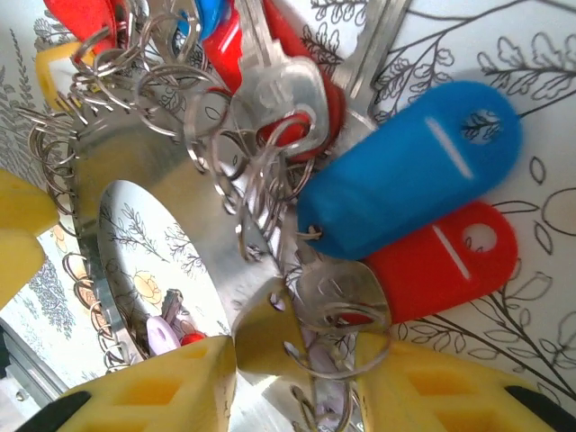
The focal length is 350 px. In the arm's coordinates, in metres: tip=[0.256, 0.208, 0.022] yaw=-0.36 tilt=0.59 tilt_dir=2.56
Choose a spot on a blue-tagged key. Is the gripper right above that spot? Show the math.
Blue-tagged key: pixel (417, 170)
Spot straight below the gripper: (295, 349)
Gap right in the picture ≈ 0.027 m
Gap up in the picture ≈ 0.051 m
Picture right, in the arm's axes = (cos(yaw), sin(yaw)) = (cos(-0.36), sin(-0.36)) = (0.936, -0.352)
Picture up, in the arm's axes = (-sin(yaw), cos(yaw)) = (0.352, 0.936)
Move = gap right × picture right + gap up × picture up = 0.027 × (0.936, -0.352) + 0.051 × (0.352, 0.936) = (0.043, 0.038) m
New position = tip + move = (0.256, 0.208) + (0.043, 0.038) = (0.299, 0.246) m
Length of the move = √(0.043² + 0.038²) = 0.057 m
Lined up (within 0.02 m)? 0.057 ≥ 0.02, so no
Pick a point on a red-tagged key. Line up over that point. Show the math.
Red-tagged key: pixel (85, 17)
Spot straight below the gripper: (295, 349)
Gap right in the picture ≈ -0.081 m
Gap up in the picture ≈ 0.090 m
Picture right, in the arm's axes = (cos(yaw), sin(yaw)) = (cos(-0.36), sin(-0.36)) = (0.936, -0.352)
Picture up, in the arm's axes = (-sin(yaw), cos(yaw)) = (0.352, 0.936)
Move = gap right × picture right + gap up × picture up = -0.081 × (0.936, -0.352) + 0.090 × (0.352, 0.936) = (-0.044, 0.113) m
New position = tip + move = (0.256, 0.208) + (-0.044, 0.113) = (0.212, 0.321) m
Length of the move = √((-0.044)² + 0.113²) = 0.121 m
Lined up before the move (within 0.02 m)? 0.121 ≥ 0.02, so no
